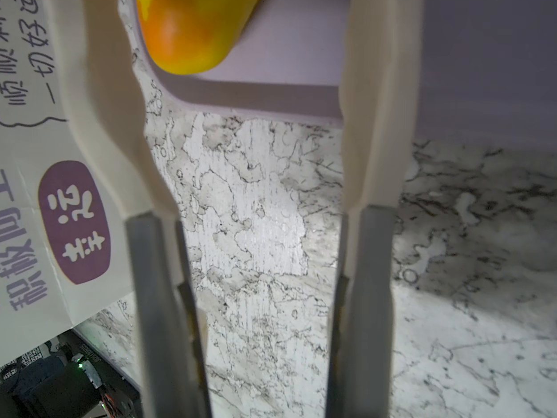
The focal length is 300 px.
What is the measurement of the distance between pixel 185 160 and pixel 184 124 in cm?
1.9

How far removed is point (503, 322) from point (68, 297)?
0.22 m

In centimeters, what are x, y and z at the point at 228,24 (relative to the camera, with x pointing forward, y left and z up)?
(9.8, 1.7, 5.6)

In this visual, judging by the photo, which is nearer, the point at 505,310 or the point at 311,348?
the point at 505,310

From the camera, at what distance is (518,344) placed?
0.325 feet

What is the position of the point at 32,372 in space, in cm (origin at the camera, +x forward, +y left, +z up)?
(32.5, 27.8, -17.3)

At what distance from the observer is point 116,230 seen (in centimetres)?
20.1

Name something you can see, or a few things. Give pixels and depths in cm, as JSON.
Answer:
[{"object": "yellow-orange bun", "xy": [195, 14], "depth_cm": 9.4}]

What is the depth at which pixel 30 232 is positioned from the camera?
0.523ft

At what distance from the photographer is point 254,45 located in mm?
115

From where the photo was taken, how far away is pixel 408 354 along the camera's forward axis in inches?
4.84

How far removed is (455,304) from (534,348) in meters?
0.02

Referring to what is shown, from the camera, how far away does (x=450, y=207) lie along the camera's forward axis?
98 millimetres

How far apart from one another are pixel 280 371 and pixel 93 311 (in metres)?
0.13

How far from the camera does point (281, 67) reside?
0.366 ft

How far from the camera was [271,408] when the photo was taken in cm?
19.2

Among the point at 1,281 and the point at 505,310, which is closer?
the point at 505,310

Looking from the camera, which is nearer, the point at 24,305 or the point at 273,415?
the point at 24,305
